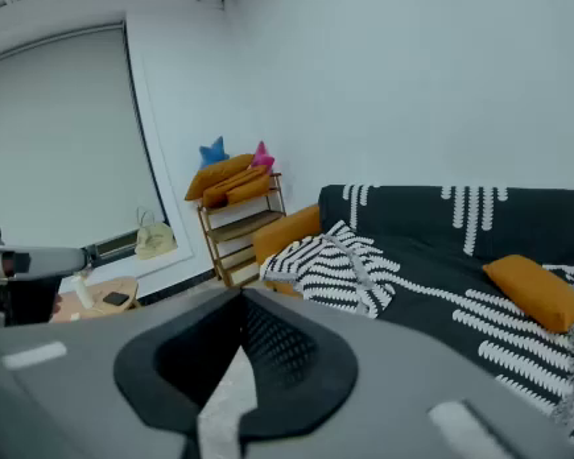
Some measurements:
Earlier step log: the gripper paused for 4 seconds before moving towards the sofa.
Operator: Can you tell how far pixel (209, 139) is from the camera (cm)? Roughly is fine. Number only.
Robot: 140
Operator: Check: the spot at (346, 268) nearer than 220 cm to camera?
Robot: yes
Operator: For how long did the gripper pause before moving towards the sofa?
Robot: The gripper paused for 4 seconds.
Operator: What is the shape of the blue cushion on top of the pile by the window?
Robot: The blue cushion is shaped like a star.
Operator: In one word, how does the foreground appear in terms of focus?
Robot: Blurry
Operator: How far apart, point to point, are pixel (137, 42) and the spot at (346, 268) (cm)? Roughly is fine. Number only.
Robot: 216
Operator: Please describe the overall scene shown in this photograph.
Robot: The photograph shows a room with pale walls, a window with its shade drawn, and a sofa draped in a dark cover with white patterns. A wooden shelf stands in the corner with orange cushions piled on top. A grey surface with a dark, basket-like object fills the blurred foreground.
